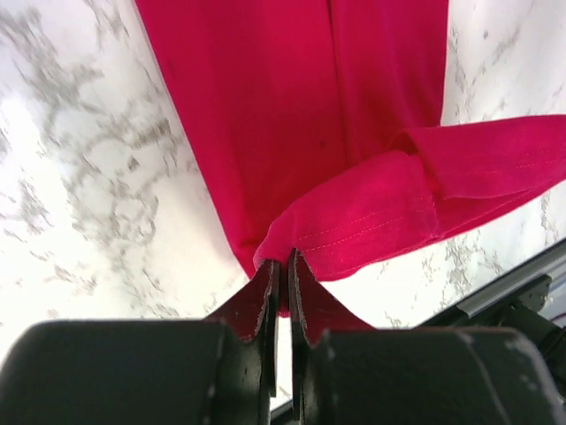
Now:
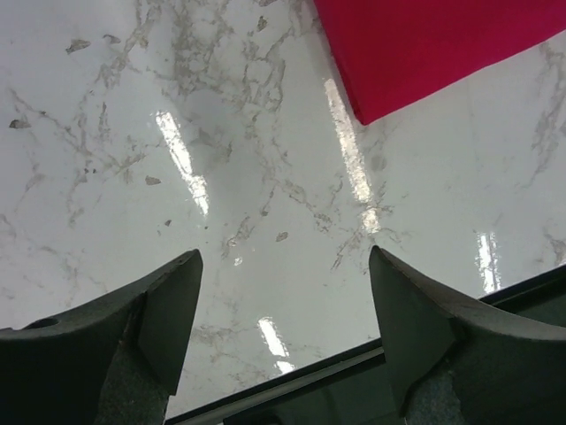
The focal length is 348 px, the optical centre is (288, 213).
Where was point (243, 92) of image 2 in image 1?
[111, 228]
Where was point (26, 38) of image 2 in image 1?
out of view
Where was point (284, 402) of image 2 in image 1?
out of view
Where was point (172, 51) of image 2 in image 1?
[20, 191]
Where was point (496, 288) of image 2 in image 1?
hidden
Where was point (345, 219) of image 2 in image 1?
hidden
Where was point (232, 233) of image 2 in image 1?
hidden
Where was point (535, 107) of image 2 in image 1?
hidden
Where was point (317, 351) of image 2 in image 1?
out of view
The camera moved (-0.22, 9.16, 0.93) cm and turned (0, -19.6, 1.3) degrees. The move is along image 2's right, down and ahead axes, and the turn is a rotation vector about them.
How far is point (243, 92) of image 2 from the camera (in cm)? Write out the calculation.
Same point in image 1: (111, 228)
Lens distortion: small
Without the rotation = (111, 228) rotated by (0, 19.6, -1.3) degrees = (243, 229)
Shift in y = 229 - 92 = 137 px
Pixels from centre = 229 - 213 = 16 px
Depth = (focal length × move down - pixels from centre × move ahead) / shift = (348 × 9.16 - 16 × 0.93) / 137 = (3187.68 - 14.88) / 137 = 3172.8 / 137 = 23.2 cm
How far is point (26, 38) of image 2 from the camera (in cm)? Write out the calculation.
Same point in image 1: out of view, so can't triangulate
Depth ≈ 20.2 cm
